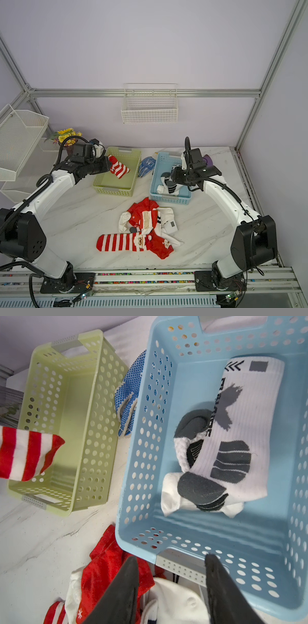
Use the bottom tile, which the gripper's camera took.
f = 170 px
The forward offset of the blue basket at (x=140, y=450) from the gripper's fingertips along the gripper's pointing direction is 166 mm.
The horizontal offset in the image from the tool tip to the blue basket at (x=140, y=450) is 44 mm to the left.
